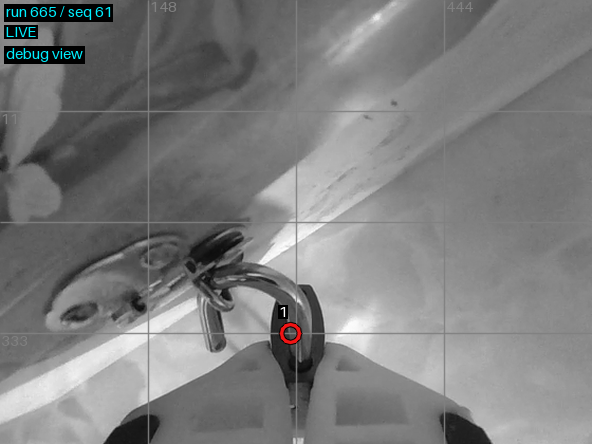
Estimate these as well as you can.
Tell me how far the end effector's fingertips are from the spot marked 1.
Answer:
Close to 14 millimetres.
